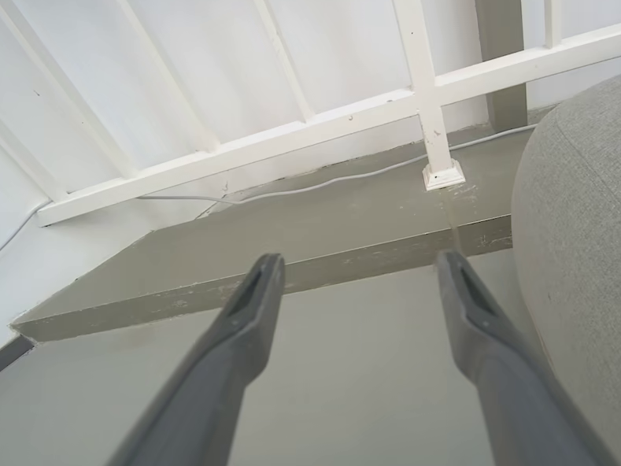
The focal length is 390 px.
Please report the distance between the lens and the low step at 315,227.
74.7 cm.
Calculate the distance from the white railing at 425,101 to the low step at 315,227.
30.3 cm.
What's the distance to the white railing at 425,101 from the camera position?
60.8 cm.
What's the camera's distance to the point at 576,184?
25.4 cm.
